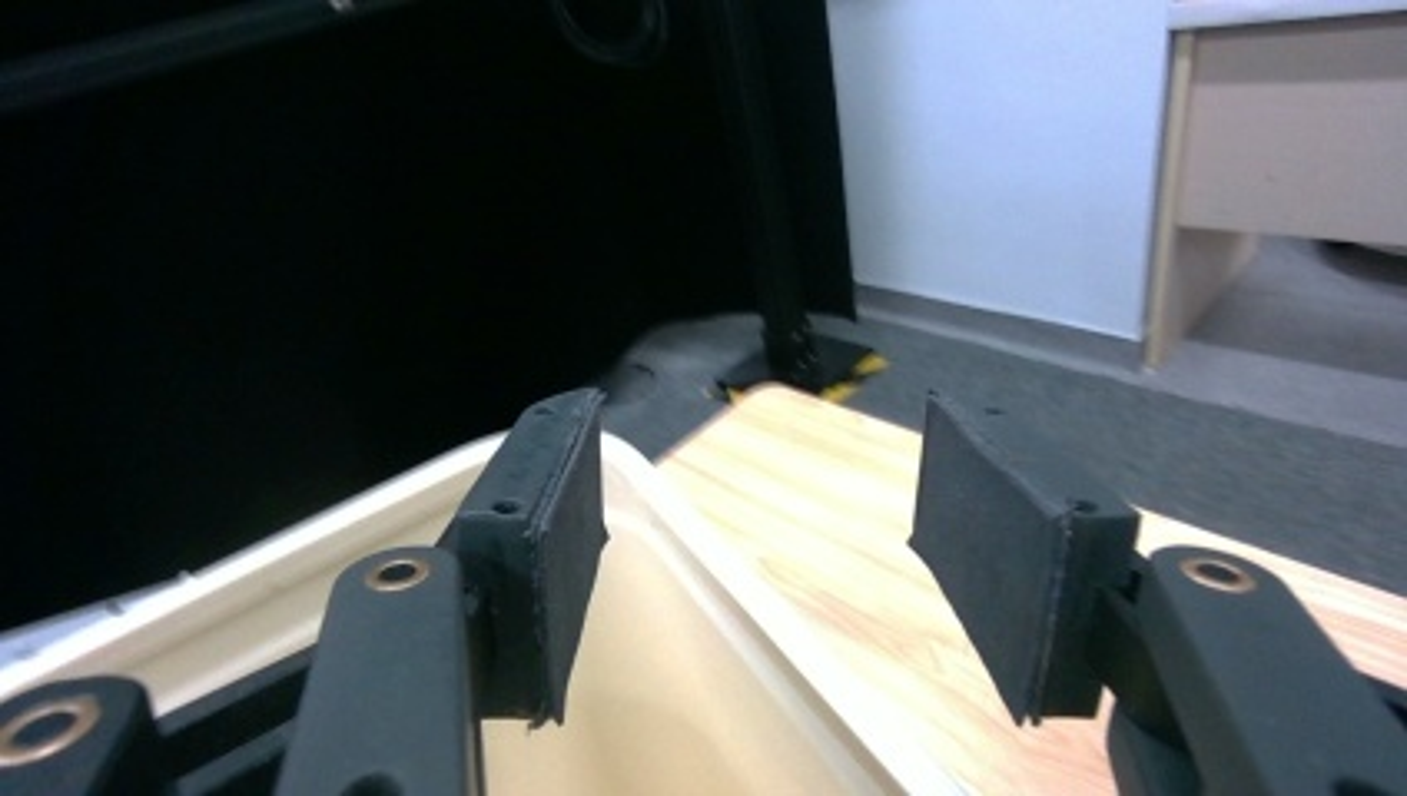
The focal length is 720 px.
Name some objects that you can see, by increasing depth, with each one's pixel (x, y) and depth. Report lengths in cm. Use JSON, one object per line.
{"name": "black metal pole", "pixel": [187, 54], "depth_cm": 94.1}
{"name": "white desk", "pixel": [1279, 121], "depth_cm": 111.6}
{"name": "black curtain", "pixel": [243, 293], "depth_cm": 112.1}
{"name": "black metal pole", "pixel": [735, 44], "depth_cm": 135.7}

